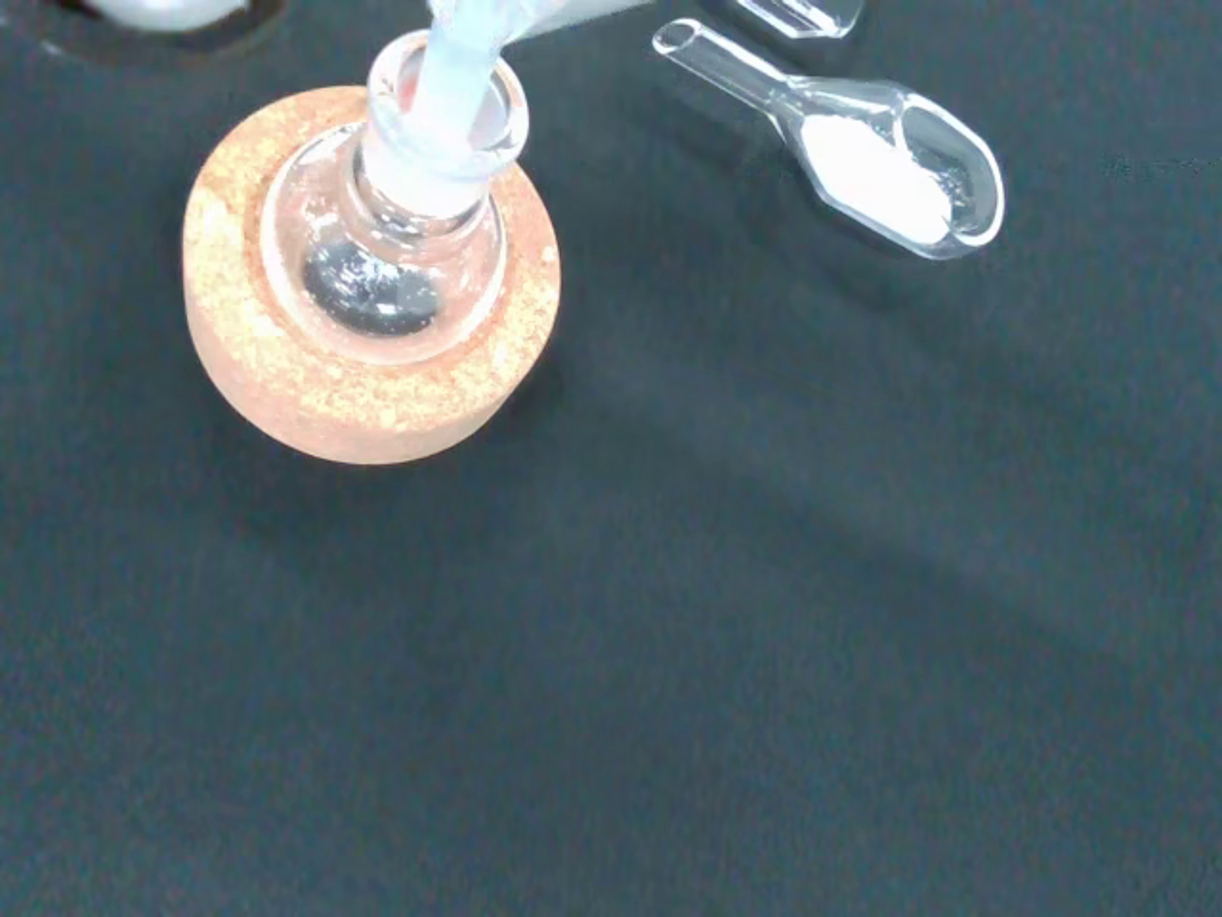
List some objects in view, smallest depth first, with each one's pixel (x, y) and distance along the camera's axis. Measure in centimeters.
clear glass piece: [382, 241]; 22.2 cm
round cork ring: [310, 398]; 23.5 cm
white powder: [854, 165]; 32.1 cm
glass weighing funnel: [886, 157]; 32.3 cm

